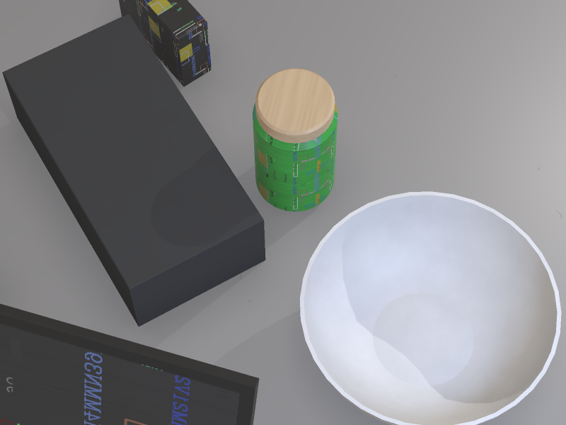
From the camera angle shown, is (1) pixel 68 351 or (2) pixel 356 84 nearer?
(1) pixel 68 351

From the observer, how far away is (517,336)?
3.343ft

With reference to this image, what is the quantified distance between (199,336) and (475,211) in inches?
9.03

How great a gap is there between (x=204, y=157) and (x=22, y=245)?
6.53 inches

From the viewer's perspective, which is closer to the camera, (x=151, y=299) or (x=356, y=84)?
(x=151, y=299)

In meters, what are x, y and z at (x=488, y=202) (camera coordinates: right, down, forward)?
(0.164, -0.008, 1.097)

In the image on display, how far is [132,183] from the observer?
1029 millimetres

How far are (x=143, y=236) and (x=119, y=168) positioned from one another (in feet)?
0.201

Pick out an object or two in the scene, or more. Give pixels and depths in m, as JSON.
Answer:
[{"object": "box", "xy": [136, 168], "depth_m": 1.035}, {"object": "jar", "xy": [295, 139], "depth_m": 0.997}]

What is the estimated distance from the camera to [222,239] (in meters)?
1.006

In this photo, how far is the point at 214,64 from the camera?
116.2 cm

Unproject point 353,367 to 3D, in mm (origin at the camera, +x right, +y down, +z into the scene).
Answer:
(52, 115, 1016)

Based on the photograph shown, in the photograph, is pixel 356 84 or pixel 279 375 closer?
pixel 279 375

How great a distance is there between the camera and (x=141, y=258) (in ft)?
3.278

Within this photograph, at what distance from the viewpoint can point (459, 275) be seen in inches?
41.50

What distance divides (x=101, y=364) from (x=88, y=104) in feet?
0.977

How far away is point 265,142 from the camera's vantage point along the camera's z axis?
39.83 inches

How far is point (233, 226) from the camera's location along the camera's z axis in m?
1.011
